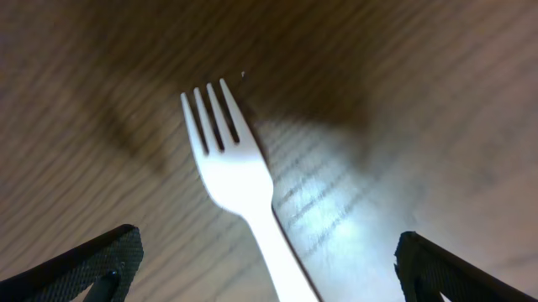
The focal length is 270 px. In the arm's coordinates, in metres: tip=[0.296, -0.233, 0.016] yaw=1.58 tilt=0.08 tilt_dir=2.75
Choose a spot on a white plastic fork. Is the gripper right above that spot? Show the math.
White plastic fork: at (232, 167)
Spot straight below the gripper: (264, 212)
Gap right in the image ≈ -0.013 m
Gap up in the image ≈ 0.022 m
Image right, in the arm's axes = (cos(yaw), sin(yaw)) = (cos(1.58), sin(1.58)) = (-0.009, 1.000)
Image up, in the arm's axes = (-sin(yaw), cos(yaw)) = (-1.000, -0.009)
Move = gap right * image right + gap up * image up = -0.013 * (-0.009, 1.000) + 0.022 * (-1.000, -0.009) = (-0.022, -0.013) m
Target = tip + move = (0.296, -0.233) + (-0.022, -0.013) = (0.274, -0.246) m
Length of the move = sqrt((-0.022)^2 + (-0.013)^2) = 0.026 m
Lined up (within 0.02 m)? 0.026 >= 0.02, so no
